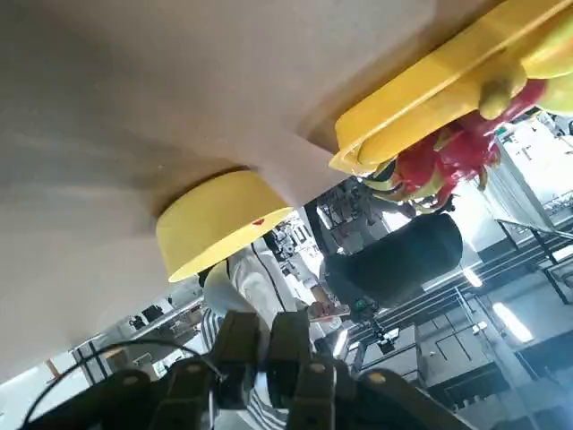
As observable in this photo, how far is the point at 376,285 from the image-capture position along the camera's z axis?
1.16 m

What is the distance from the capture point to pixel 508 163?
17.722ft

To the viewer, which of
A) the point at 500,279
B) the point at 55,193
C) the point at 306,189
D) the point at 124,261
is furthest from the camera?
the point at 500,279

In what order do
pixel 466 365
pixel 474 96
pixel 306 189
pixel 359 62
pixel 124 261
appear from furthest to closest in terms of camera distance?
pixel 466 365
pixel 306 189
pixel 124 261
pixel 474 96
pixel 359 62

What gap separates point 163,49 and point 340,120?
0.631 ft

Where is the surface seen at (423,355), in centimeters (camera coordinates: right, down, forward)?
(231.8, 234.9, 592.7)

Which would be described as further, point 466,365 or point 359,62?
point 466,365

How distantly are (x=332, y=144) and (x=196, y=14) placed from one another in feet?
0.87

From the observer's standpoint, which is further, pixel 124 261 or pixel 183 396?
pixel 124 261

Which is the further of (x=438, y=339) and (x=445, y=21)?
(x=438, y=339)

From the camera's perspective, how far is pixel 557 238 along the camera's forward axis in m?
5.57

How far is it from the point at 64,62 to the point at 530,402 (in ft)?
15.05

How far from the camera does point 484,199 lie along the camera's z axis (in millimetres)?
5984

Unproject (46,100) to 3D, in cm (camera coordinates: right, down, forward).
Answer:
(-7.9, -3.8, 11.2)

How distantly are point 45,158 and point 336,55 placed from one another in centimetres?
15.0

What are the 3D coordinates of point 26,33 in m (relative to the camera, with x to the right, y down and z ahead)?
(-0.068, -0.048, 0.089)

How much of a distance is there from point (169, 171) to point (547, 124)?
6.32 meters

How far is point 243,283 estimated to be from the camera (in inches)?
48.48

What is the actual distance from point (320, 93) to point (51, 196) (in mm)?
165

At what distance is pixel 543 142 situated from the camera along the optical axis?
203.47 inches

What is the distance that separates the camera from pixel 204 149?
21.1 centimetres

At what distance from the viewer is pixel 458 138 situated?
36.7 cm

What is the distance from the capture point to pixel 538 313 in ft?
17.16
